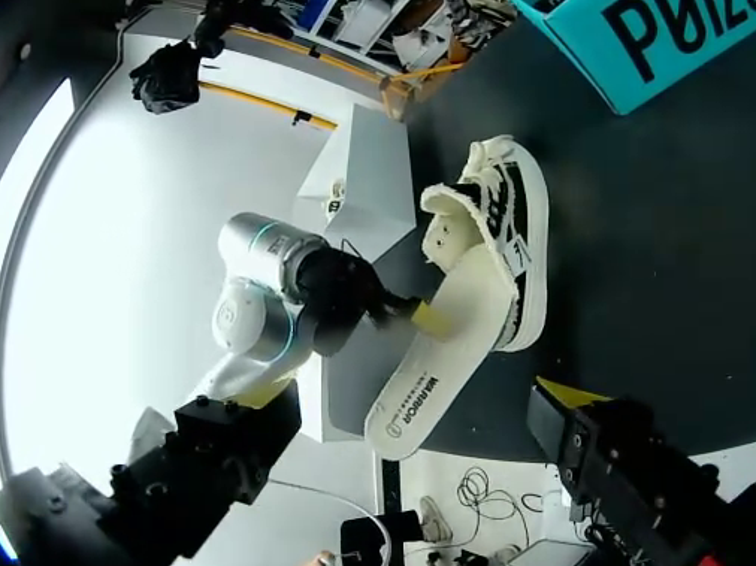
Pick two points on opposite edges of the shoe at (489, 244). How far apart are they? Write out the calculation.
Physical size ≈ 13.4 cm
Edge pixels: (423, 244), (546, 244)
Size in pixels = 546 − 423 = 123 px
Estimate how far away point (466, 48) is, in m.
1.709
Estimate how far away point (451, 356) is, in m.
0.288
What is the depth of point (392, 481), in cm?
160.2
